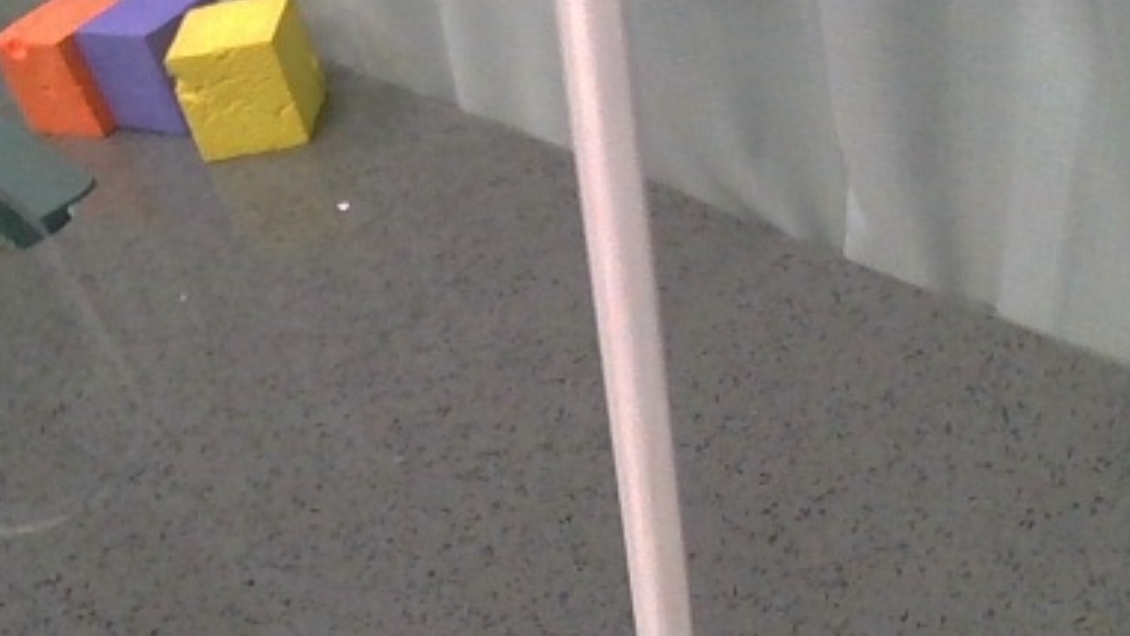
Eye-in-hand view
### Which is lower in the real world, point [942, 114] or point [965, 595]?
Point [965, 595] is lower.

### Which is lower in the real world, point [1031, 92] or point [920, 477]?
Point [920, 477] is lower.

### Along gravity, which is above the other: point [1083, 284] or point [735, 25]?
It's point [735, 25].

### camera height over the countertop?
It's 273 mm up.

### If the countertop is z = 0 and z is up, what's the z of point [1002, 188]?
Its height is 41 mm.

